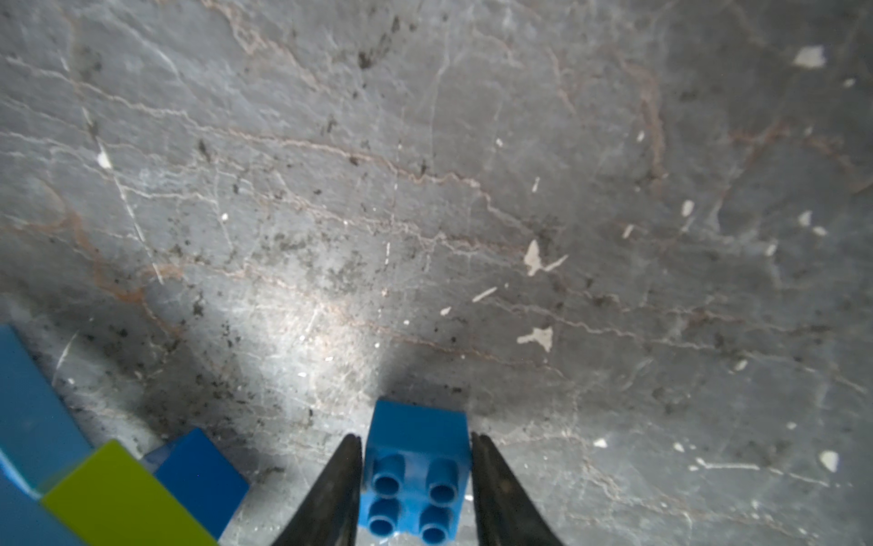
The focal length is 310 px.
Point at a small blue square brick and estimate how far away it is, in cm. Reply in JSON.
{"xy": [416, 453], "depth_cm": 8.9}
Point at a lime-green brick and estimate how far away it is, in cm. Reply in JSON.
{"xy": [116, 507], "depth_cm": 8.7}
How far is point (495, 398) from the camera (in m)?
0.105
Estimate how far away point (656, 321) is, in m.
0.095
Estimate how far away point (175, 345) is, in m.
0.105
